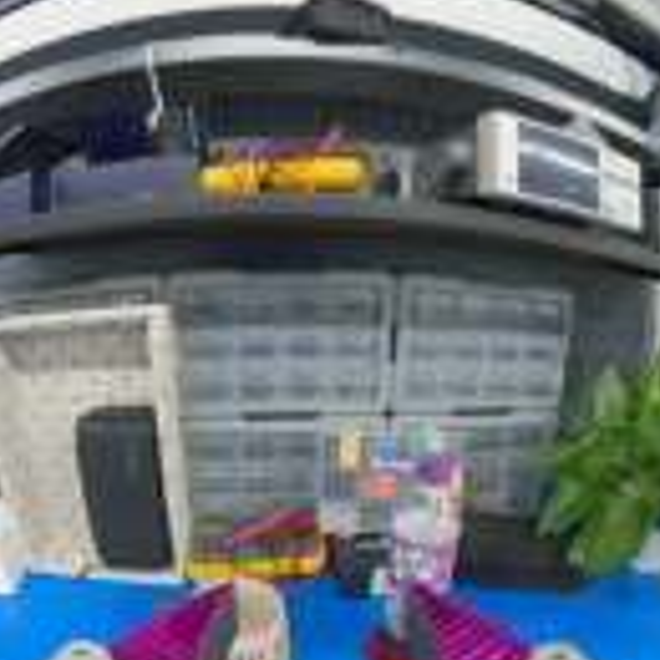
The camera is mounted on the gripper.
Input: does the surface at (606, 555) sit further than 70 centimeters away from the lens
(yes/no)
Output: No
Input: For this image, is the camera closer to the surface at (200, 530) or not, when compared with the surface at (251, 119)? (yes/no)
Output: Yes
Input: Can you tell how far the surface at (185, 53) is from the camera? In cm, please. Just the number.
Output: 44.4
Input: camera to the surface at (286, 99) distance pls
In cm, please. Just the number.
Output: 62.8
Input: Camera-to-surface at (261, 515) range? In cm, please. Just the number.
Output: 58.1
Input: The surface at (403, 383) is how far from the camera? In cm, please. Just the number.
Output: 58.1
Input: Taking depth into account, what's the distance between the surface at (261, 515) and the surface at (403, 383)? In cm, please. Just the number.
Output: 27.1
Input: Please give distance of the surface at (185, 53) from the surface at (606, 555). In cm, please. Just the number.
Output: 76.7
